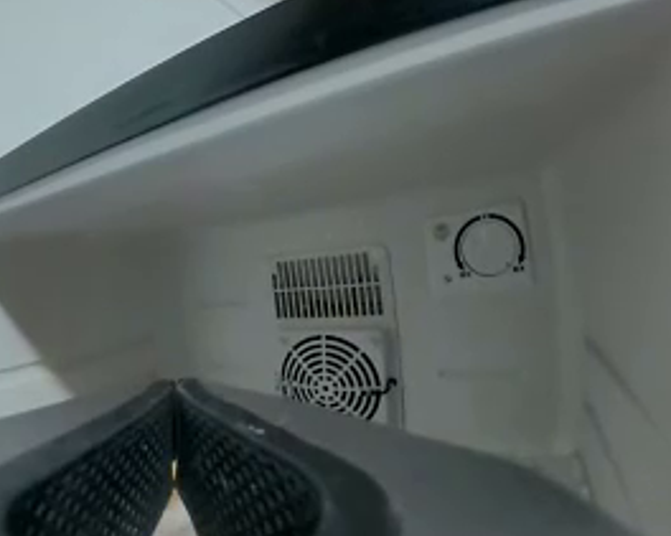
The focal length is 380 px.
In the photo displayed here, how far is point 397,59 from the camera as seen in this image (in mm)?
74

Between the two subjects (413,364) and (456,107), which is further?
(413,364)

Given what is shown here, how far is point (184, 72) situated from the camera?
8.8cm

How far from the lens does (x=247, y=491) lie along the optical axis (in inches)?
3.44

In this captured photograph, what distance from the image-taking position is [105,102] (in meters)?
0.100

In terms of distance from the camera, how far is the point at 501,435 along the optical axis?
269mm

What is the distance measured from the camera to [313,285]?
30.4 centimetres

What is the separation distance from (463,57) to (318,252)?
232mm

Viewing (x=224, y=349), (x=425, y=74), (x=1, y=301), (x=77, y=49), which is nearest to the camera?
(x=425, y=74)

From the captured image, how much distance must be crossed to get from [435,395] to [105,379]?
257 millimetres

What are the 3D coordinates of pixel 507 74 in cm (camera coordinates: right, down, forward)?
(4.0, -3.9, 8.0)

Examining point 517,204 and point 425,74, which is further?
point 517,204

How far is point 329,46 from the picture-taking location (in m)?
0.076

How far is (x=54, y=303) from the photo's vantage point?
24.2 centimetres

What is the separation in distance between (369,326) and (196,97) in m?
0.230

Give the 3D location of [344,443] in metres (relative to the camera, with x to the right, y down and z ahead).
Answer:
(0.004, 0.039, 0.089)

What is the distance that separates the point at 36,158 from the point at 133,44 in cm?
84.1

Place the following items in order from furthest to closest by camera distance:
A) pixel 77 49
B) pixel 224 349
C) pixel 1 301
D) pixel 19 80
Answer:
pixel 77 49, pixel 19 80, pixel 224 349, pixel 1 301

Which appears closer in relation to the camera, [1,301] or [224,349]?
[1,301]

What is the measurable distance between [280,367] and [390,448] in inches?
9.40

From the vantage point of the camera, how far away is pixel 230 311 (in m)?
0.332

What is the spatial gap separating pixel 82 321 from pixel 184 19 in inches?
41.42

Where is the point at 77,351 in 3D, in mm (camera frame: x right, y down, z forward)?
(-198, 77, 262)
